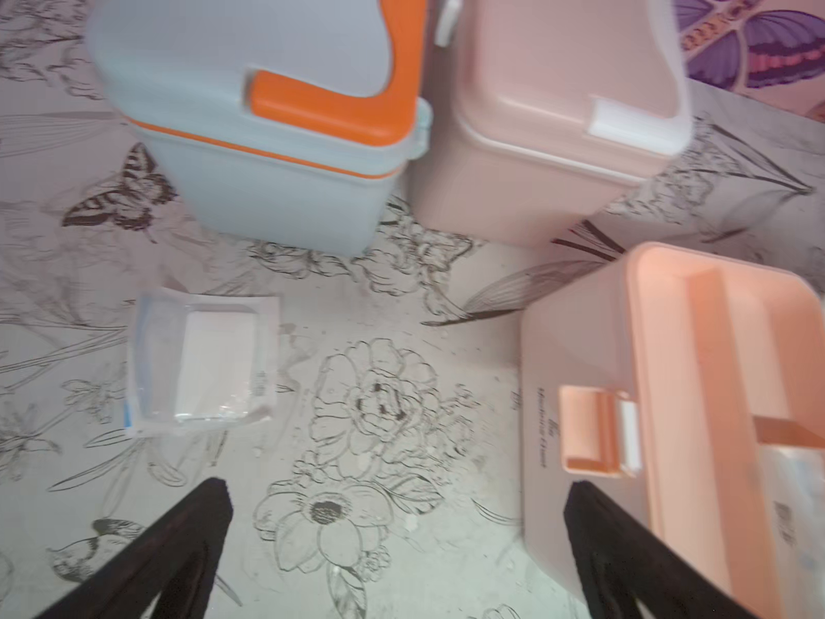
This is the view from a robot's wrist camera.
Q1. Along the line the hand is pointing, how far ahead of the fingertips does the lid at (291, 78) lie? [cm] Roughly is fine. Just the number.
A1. 12

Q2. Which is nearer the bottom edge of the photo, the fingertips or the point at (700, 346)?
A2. the fingertips

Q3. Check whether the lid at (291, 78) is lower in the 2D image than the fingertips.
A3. no

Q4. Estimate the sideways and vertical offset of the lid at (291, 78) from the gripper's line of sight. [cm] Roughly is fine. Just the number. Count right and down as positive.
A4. -5, -10

